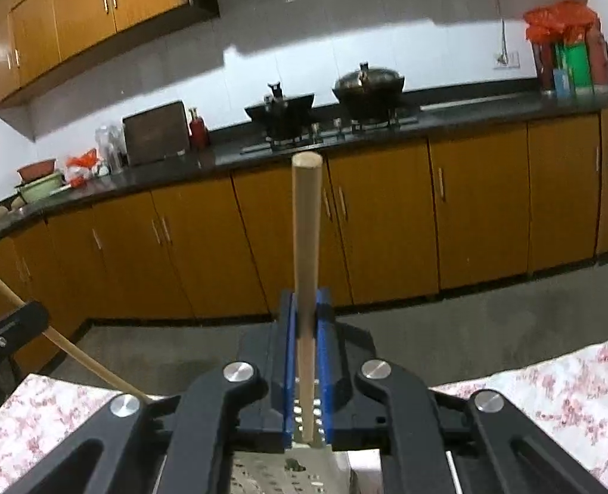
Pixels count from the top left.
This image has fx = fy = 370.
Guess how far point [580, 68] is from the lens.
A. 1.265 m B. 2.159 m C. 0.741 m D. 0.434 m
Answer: A
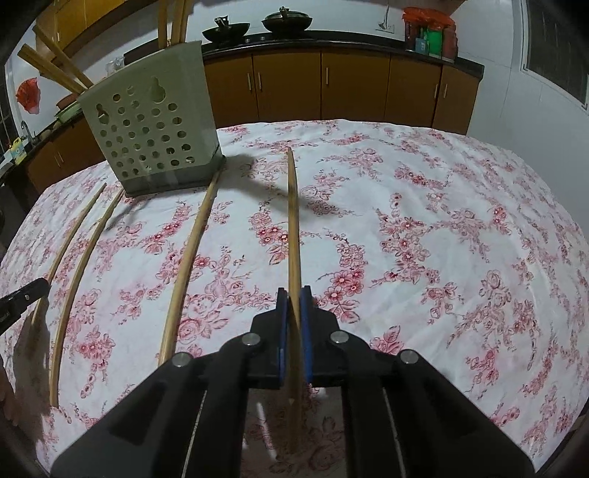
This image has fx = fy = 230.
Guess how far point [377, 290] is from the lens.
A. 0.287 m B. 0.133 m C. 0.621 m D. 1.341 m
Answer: B
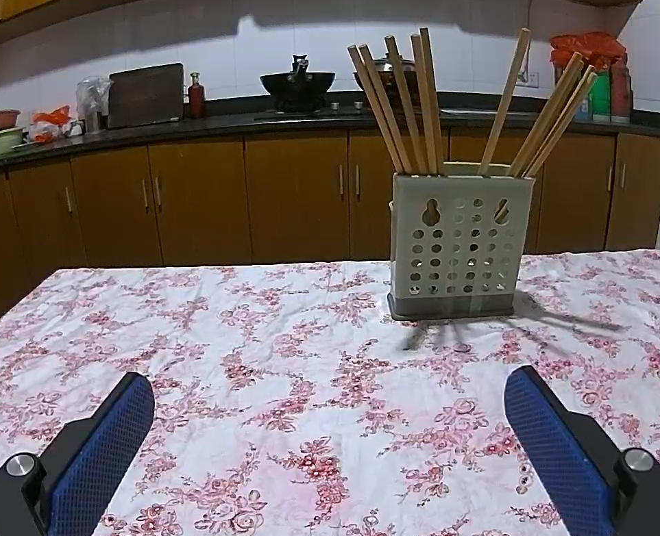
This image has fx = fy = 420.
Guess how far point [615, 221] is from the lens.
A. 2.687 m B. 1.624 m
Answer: B
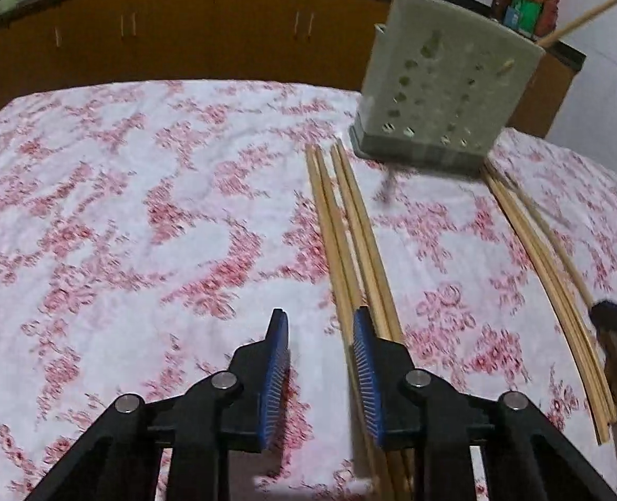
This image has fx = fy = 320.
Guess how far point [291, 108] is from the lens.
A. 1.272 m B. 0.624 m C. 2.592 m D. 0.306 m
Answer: D
